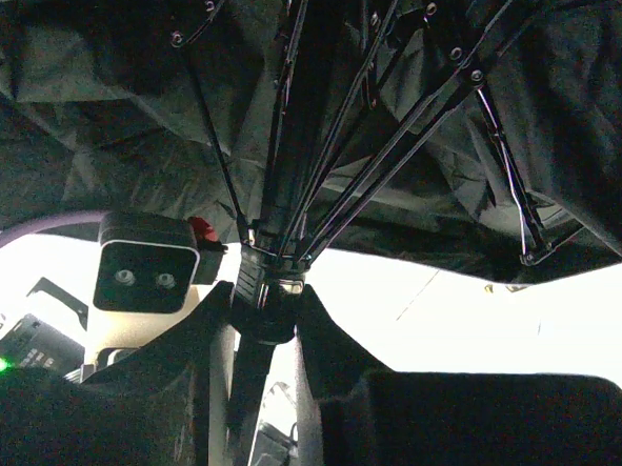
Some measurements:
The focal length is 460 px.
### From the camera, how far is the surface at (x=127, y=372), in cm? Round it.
around 7 centimetres

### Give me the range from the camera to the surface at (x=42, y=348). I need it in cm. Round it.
around 24 centimetres

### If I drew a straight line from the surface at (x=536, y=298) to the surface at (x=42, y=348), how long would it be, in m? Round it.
around 0.49 metres

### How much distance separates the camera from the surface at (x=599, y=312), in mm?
around 452 millimetres

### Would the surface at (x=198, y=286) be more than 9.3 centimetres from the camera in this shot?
yes

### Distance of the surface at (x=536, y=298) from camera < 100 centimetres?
yes

